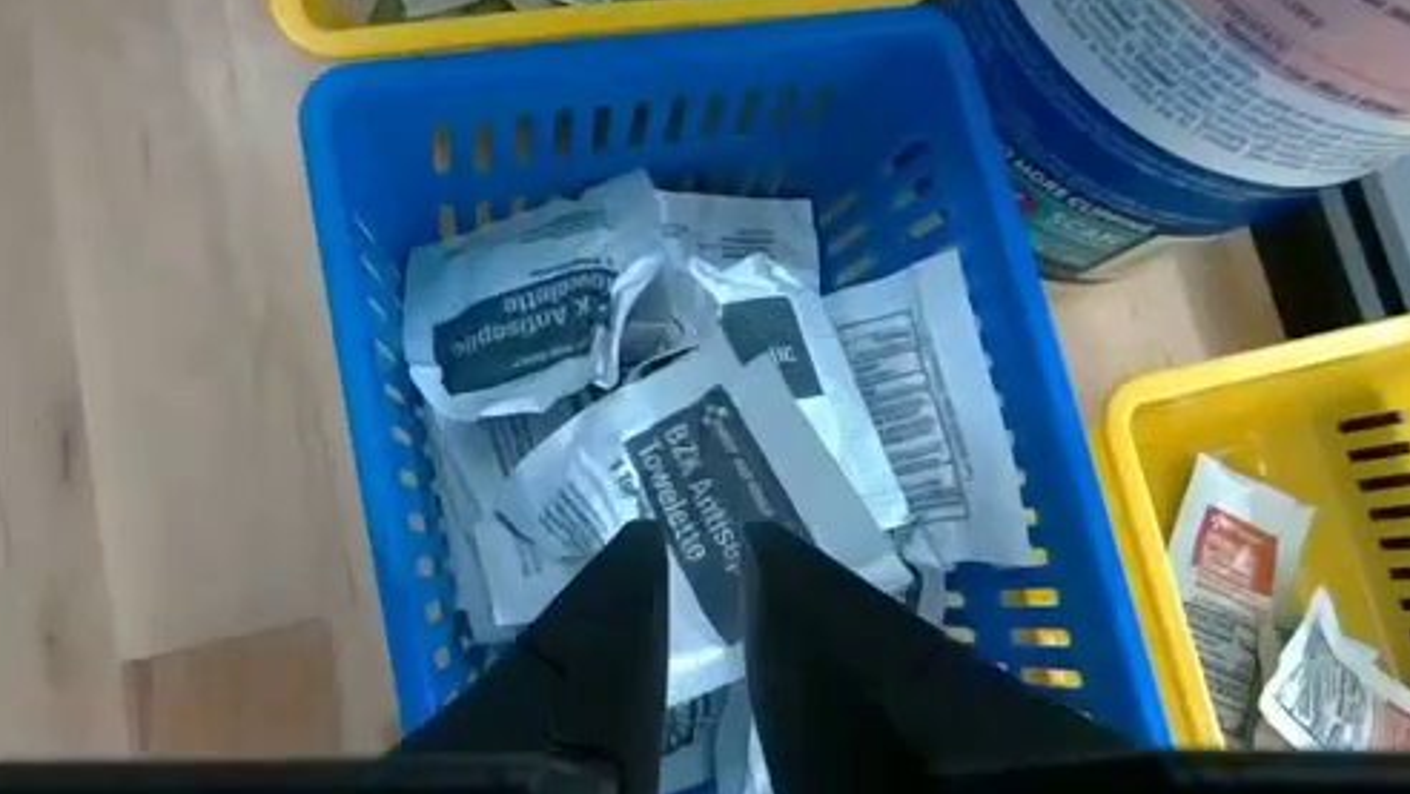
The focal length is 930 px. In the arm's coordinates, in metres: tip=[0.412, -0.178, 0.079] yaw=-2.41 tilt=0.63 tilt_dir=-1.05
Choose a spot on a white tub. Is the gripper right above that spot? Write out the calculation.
White tub: at (1296, 24)
Going straight down, the gripper lands at: (617, 588)
Gap right in the image ≈ 0.076 m
Gap up in the image ≈ 0.069 m
Image right, in the arm's axes = (cos(yaw), sin(yaw)) = (cos(-2.41), sin(-2.41)) = (-0.744, -0.668)
Image up, in the arm's axes = (-sin(yaw), cos(yaw)) = (0.668, -0.744)
Move = gap right × image right + gap up × image up = 0.076 × (-0.744, -0.668) + 0.069 × (0.668, -0.744) = (-0.010, -0.102) m
Target = tip + move = (0.412, -0.178) + (-0.010, -0.102) = (0.402, -0.280) m
Distance to move = √((-0.010)² + (-0.102)²) = 0.102 m
Lined up (within 0.02 m)? 0.102 ≥ 0.02, so no
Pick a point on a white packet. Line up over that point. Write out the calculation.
White packet: at (729, 465)
Going straight down, the gripper lands at: (617, 588)
Gap right in the image ≈ 0.010 m
Gap up in the image ≈ 0.015 m
Image right, in the arm's axes = (cos(yaw), sin(yaw)) = (cos(-2.41), sin(-2.41)) = (-0.744, -0.668)
Image up, in the arm's axes = (-sin(yaw), cos(yaw)) = (0.668, -0.744)
Move = gap right × image right + gap up × image up = 0.010 × (-0.744, -0.668) + 0.015 × (0.668, -0.744) = (0.003, -0.018) m
Target = tip + move = (0.412, -0.178) + (0.003, -0.018) = (0.415, -0.196) m
Distance to move = √(0.003² + (-0.018)²) = 0.018 m
Lined up before moving (within 0.02 m)? 0.018 < 0.02, so yes
